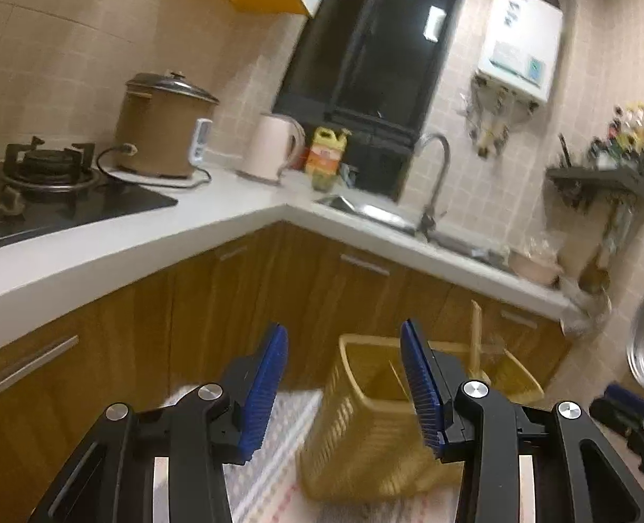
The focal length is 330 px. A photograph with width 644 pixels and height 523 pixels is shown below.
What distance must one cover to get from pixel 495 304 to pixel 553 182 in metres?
0.629

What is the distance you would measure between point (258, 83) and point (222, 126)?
0.792ft

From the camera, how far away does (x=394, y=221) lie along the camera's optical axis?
1.246 m

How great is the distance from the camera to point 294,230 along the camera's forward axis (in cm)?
91.6

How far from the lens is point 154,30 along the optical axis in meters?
0.739

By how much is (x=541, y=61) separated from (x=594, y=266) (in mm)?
910

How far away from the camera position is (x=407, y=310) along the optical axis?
0.901 m

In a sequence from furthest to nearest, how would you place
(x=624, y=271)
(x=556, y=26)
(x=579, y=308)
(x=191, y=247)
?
(x=556, y=26) > (x=579, y=308) > (x=624, y=271) > (x=191, y=247)

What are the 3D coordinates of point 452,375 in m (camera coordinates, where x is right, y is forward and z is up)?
(0.037, 0.084, -0.033)

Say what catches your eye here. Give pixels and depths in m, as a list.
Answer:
- basket (368,433): 0.193 m
- cloth (284,507): 0.218 m

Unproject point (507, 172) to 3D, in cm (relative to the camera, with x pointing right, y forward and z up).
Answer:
(82.8, 124.3, 39.7)

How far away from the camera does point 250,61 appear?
3.708 ft

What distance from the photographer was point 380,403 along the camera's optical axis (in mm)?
186

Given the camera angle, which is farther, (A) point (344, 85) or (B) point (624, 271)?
(A) point (344, 85)

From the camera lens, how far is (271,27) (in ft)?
3.522

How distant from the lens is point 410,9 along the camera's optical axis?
1188mm

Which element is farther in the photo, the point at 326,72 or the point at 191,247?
the point at 326,72

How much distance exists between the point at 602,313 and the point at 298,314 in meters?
0.936
